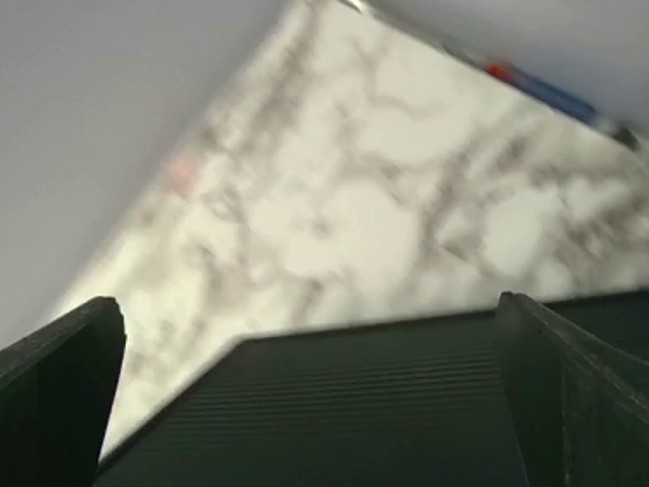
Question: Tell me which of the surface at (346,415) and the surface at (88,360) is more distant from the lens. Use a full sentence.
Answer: In this photo, of the surface at (346,415) and the surface at (88,360), the more distant one is the surface at (346,415).

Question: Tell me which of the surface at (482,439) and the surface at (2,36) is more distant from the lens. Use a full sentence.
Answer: In this photo, of the surface at (482,439) and the surface at (2,36), the more distant one is the surface at (2,36).

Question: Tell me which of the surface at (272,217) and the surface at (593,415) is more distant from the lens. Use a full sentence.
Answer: In this photo, of the surface at (272,217) and the surface at (593,415), the more distant one is the surface at (272,217).

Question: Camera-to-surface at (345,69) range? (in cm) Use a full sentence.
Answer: From the viewpoint of this photo, the surface at (345,69) is 49.3 centimeters away.

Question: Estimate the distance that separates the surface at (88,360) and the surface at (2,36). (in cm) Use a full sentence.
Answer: The direct distance between the surface at (88,360) and the surface at (2,36) works out to 38.0 centimeters.

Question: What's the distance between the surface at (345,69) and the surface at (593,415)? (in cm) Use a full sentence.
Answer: A straight line from the surface at (345,69) to the surface at (593,415) would be 42.8 centimeters long.

